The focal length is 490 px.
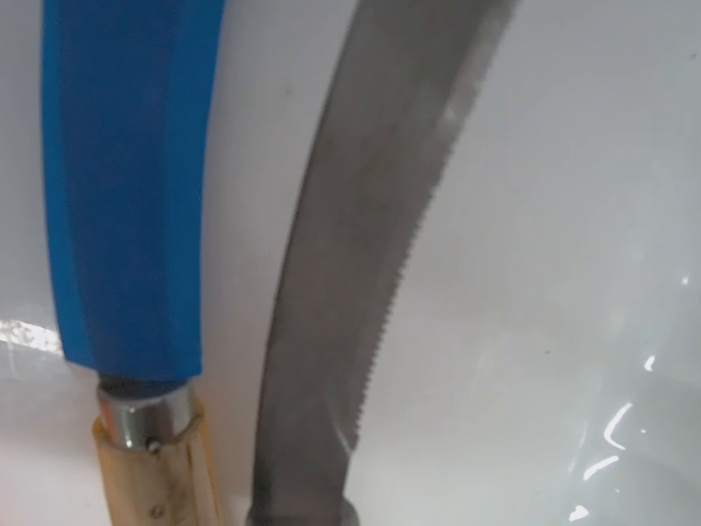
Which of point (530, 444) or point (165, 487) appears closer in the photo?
point (165, 487)

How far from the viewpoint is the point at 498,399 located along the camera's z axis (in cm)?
12.7

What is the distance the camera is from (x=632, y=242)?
12.5 cm

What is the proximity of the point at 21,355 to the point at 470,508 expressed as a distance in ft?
0.392

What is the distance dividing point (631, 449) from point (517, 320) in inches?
2.16

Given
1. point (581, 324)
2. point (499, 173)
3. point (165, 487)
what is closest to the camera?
point (165, 487)

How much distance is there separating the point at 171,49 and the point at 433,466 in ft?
0.350

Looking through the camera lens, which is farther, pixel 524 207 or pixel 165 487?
pixel 524 207

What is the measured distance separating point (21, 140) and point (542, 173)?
9.8 cm

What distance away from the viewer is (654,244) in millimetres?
127

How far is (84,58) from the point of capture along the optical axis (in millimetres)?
74

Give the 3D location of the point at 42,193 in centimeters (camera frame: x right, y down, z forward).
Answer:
(-5.2, -1.1, 7.8)

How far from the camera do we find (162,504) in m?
0.079

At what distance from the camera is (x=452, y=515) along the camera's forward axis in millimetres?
135

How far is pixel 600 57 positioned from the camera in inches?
4.27

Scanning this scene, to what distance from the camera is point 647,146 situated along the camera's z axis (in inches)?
4.66

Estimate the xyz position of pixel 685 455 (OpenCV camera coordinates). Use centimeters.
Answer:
(8.2, 4.6, 13.3)

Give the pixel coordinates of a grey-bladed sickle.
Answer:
(358,241)
